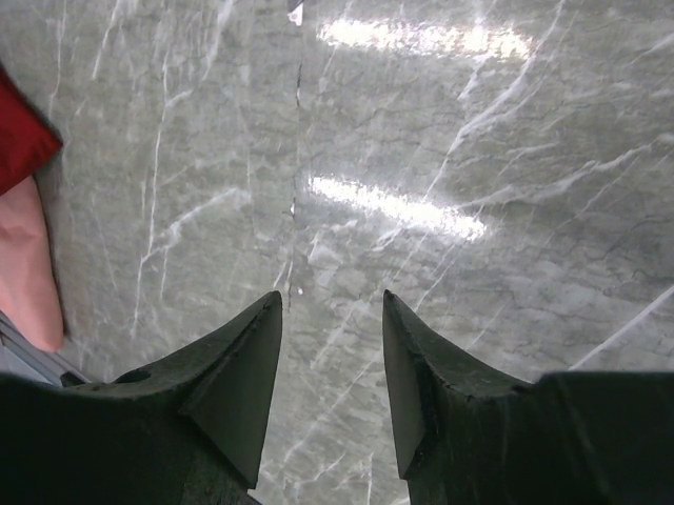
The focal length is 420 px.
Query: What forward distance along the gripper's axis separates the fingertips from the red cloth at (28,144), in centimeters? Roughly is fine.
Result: Estimated 22 cm.
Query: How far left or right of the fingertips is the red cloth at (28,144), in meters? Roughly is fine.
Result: About 0.28 m to the left.
